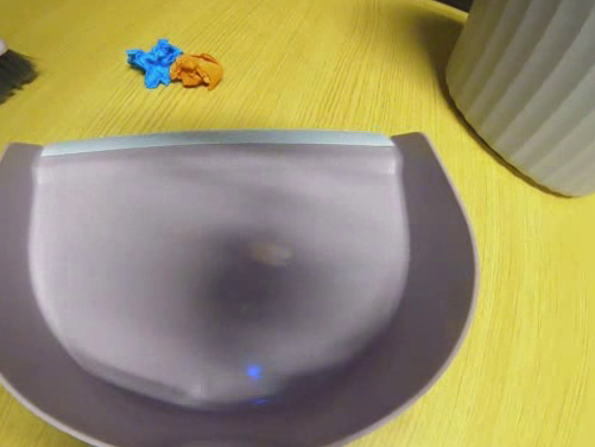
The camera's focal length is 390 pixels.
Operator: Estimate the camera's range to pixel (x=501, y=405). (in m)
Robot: Roughly 0.175m.
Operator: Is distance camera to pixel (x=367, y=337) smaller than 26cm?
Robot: yep
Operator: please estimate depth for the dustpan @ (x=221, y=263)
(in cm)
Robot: That's 17.0cm.
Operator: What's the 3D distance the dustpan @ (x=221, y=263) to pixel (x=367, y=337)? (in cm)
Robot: roughly 7.8cm
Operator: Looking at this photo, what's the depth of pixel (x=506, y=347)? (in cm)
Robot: Somewhere near 19.3cm.
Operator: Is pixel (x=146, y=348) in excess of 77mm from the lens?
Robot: yep
